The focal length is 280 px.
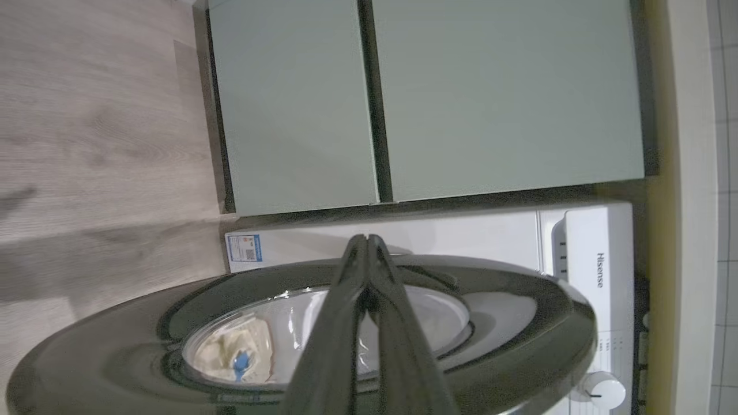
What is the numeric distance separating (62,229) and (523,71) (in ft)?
2.599

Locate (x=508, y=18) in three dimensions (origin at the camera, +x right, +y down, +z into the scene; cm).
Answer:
(21.3, -27.9, 41.2)

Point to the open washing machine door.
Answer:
(519,323)

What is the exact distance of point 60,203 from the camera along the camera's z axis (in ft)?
1.501

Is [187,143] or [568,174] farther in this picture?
[187,143]

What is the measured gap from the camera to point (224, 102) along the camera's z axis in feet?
2.163

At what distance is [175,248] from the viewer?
623 millimetres

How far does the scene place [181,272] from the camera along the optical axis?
0.625 meters

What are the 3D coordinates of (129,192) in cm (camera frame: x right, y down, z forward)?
(-48.5, -2.1, 55.8)

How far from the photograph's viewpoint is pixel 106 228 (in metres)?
0.514

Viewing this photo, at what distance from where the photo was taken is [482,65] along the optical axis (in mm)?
431

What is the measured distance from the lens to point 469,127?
1.464ft

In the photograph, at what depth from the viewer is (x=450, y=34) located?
0.445 m

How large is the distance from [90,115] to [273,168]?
0.354m

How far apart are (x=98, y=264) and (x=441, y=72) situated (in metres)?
0.694

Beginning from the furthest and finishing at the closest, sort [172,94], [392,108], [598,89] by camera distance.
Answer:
[172,94]
[392,108]
[598,89]

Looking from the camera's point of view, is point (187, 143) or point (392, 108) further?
point (187, 143)

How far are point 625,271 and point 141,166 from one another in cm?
89.0
